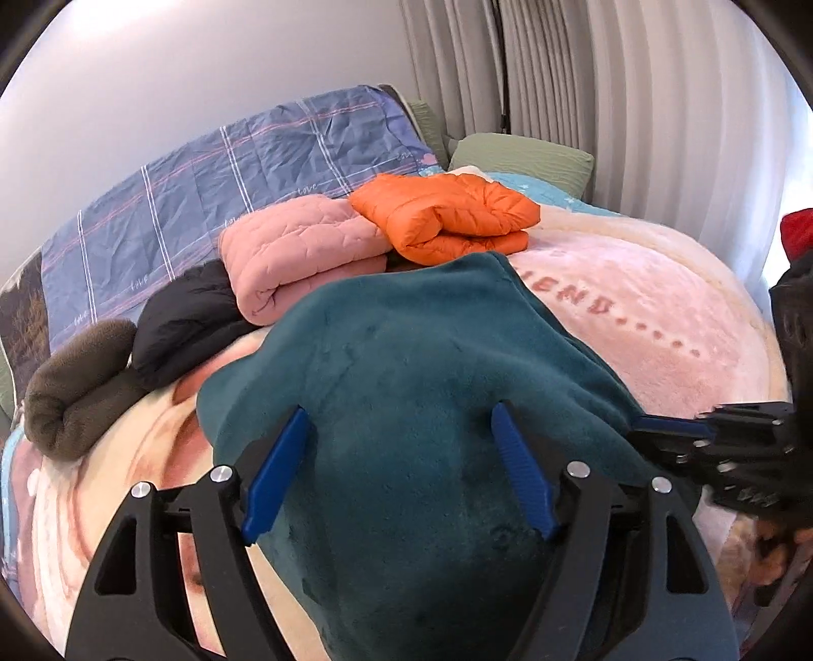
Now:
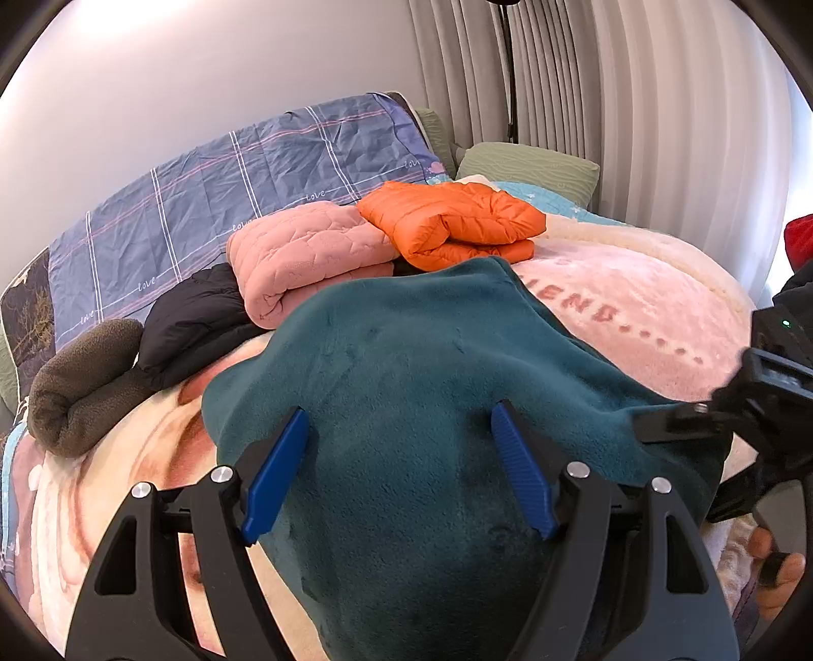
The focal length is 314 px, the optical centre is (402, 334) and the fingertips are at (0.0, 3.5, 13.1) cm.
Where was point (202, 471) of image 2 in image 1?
[201, 471]
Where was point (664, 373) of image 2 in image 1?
[661, 367]
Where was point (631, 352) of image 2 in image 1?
[628, 346]
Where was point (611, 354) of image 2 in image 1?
[607, 349]
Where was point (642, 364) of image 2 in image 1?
[639, 358]
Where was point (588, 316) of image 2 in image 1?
[584, 308]
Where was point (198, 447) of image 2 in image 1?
[193, 447]
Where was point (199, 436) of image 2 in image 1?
[195, 435]
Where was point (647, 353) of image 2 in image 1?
[644, 346]
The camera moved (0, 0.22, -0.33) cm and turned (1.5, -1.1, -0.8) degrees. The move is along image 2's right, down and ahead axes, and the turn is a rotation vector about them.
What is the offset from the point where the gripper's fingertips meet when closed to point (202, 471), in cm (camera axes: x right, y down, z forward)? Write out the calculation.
In image 1: (201, 471)
Lens distortion: too large to triangulate
Estimated depth ≈ 22.8 cm
Right of the camera ≈ -18.7 cm
Down from the camera ≈ 12.8 cm
Offset = (right, down, depth) - fingertips = (-18.7, 12.8, 22.8) - (0.0, 3.5, 13.1) = (-18.7, 9.3, 9.7) cm
Between the fingers? no
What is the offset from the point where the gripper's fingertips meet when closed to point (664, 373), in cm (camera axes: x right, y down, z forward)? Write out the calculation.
In image 1: (661, 367)
Lens distortion: too large to triangulate
Estimated depth ≈ 22.1 cm
Right of the camera ≈ 25.1 cm
Down from the camera ≈ 3.8 cm
Offset = (right, down, depth) - fingertips = (25.1, 3.8, 22.1) - (0.0, 3.5, 13.1) = (25.1, 0.3, 9.0) cm
Between the fingers? no
